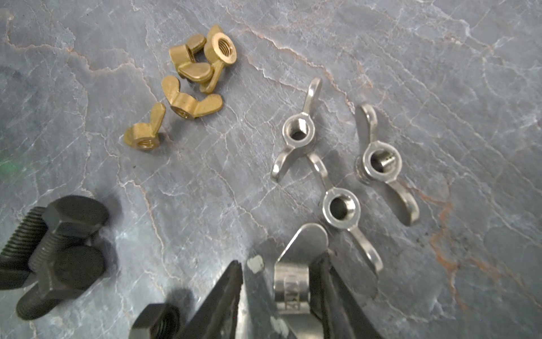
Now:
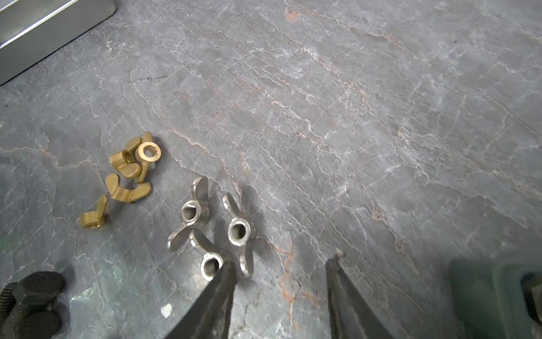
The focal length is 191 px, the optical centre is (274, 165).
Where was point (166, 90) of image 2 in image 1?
out of view
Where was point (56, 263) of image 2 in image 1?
[94, 189]
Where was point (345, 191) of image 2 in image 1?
[536, 123]
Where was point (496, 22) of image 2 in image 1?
out of view
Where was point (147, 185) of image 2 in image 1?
[218, 97]
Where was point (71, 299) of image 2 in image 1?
[118, 236]
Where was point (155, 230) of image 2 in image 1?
[231, 158]
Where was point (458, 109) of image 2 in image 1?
out of view
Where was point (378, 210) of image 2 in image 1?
out of view
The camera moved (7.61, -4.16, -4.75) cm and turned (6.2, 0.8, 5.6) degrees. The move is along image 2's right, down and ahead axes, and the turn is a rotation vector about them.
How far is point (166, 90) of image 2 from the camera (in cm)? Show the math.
Match in image 1: out of view, so can't triangulate
Depth ≈ 21.5 cm
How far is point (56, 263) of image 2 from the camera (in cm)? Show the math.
Match in image 1: (94, 189)
Lens distortion: small, but non-square pixels can throw off triangulation
Depth ≈ 17.3 cm
